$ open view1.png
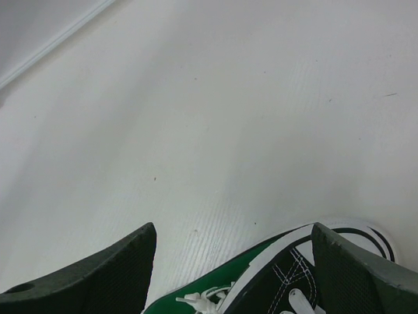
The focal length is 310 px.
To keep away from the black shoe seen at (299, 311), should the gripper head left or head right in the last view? left
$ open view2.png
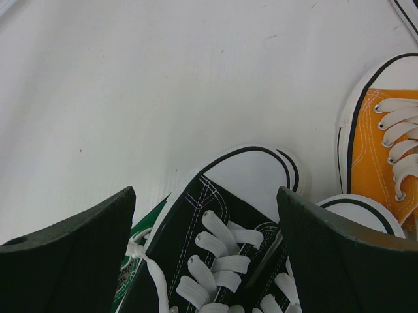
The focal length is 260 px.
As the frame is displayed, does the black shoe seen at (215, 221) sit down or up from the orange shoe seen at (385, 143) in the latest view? down
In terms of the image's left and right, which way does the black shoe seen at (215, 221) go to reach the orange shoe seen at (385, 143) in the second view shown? right
